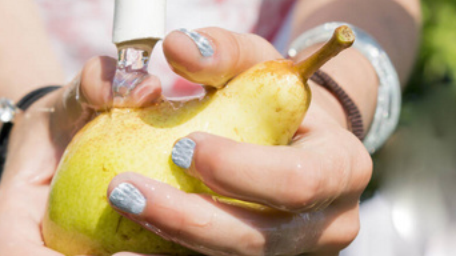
### Let me check the distance from the point at (183, 151) to the black wristband @ (10, 123). (in inches)
4.8 in

### What distance is the pear stem from the camera at? (in inches)
12.7 in

### From the camera's point of view, which is nearer: the point at (183, 151) or the black wristband @ (10, 123)?
The point at (183, 151)

### Depth estimate for the pear @ (154, 143), please. (in inches)
13.1 in

### What's the range from the camera to the silver bracelet @ (382, 71)? (in inches)
16.7 in

